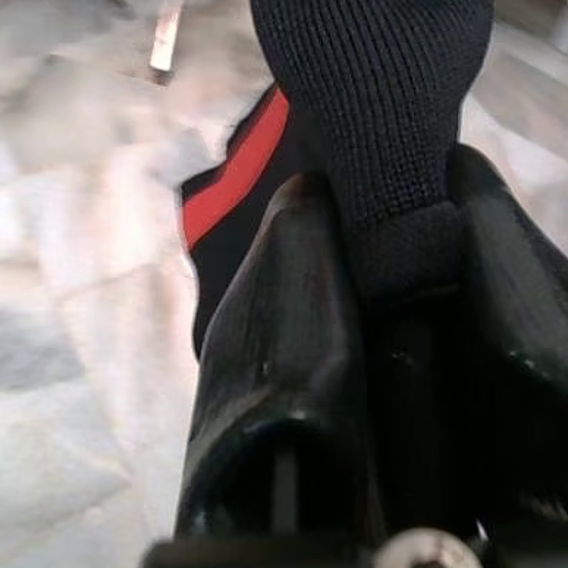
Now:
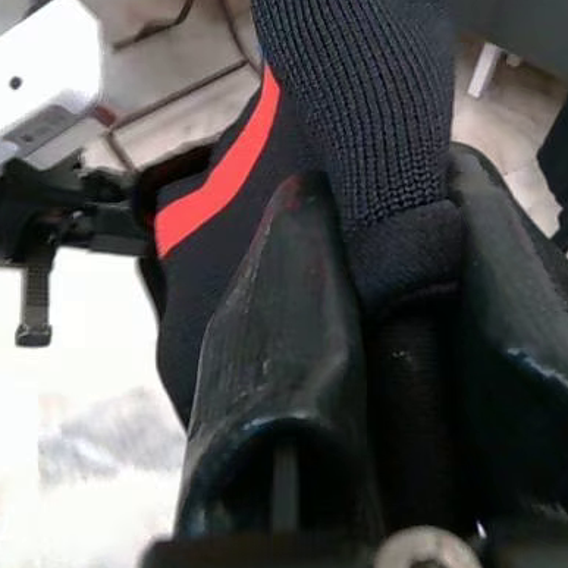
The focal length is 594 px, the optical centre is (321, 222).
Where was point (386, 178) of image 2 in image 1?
moved
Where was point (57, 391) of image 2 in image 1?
out of view
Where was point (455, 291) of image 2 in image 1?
on the gripper
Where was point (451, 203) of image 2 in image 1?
on the gripper
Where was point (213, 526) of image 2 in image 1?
on the gripper
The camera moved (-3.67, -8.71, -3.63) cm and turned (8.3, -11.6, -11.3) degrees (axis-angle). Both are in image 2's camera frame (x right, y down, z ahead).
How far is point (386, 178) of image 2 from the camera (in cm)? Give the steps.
In image 1: it moved, so can't triangulate
Estimated depth ≈ 6.9 cm
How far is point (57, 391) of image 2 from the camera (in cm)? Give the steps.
In image 1: out of view, so can't triangulate
Estimated depth ≈ 96.9 cm
